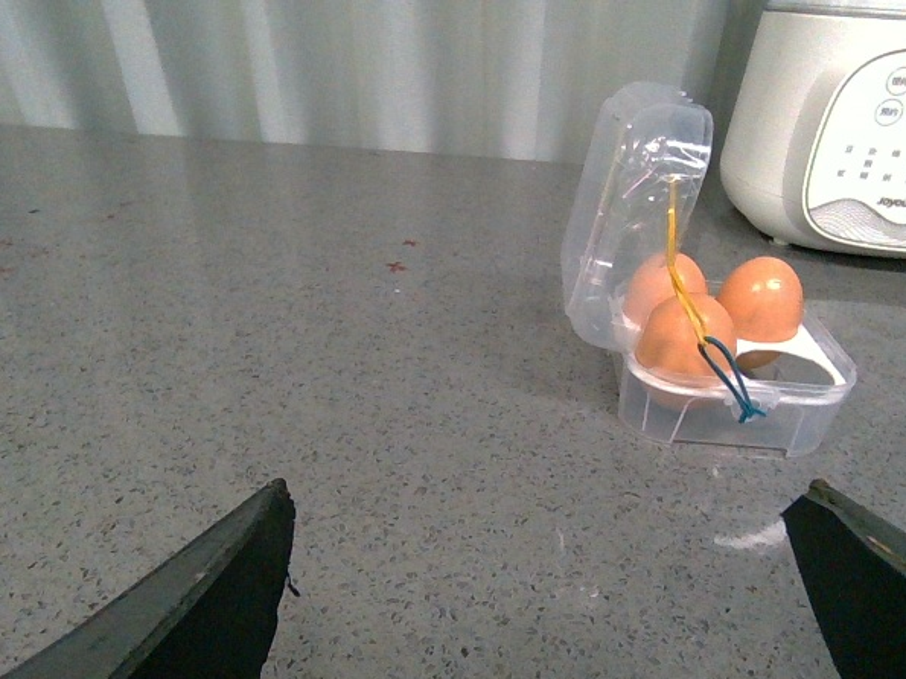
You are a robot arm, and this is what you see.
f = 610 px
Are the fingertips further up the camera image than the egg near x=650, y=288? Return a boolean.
False.
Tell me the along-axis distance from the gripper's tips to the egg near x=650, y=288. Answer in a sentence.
Depth-wise, along the approach, the egg near x=650, y=288 lies in front of the fingers by 18.1 centimetres.
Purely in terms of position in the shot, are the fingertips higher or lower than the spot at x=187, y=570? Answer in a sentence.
The fingertips are higher in the shot.
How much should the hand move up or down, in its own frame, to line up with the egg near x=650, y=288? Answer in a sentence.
In the gripper frame, the vertical correction needed to align with the egg near x=650, y=288 is 3.5 centimetres down.
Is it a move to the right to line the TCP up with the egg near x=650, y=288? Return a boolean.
true
